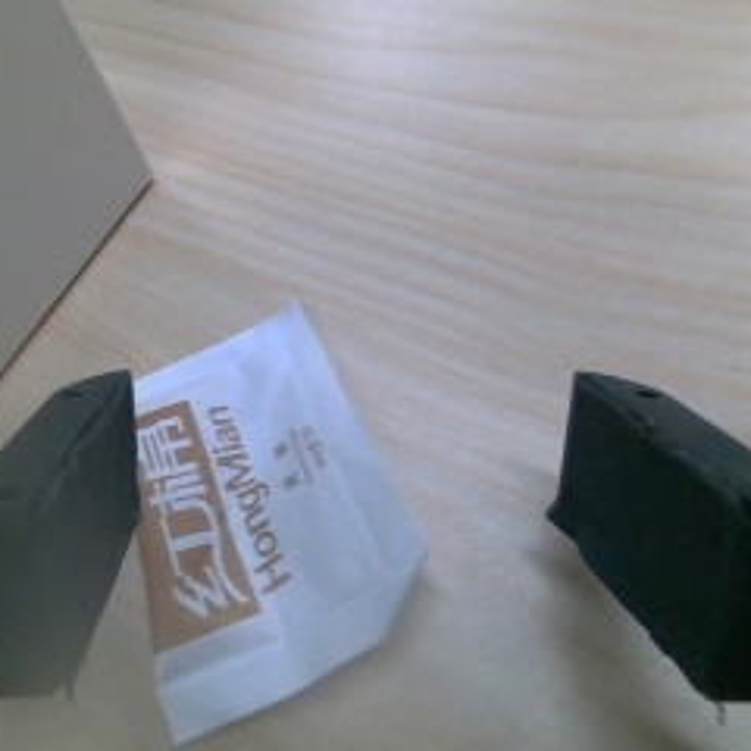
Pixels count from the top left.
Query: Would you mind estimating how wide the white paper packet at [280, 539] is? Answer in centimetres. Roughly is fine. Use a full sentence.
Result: The true width of the white paper packet at [280, 539] is 5 cm.
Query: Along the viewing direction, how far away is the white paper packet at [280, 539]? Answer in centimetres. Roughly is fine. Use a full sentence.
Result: The distance from the camera to the white paper packet at [280, 539] is 12 cm.
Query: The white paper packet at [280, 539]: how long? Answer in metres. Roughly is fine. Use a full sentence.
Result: The overall length of the white paper packet at [280, 539] works out to 0.07 m.
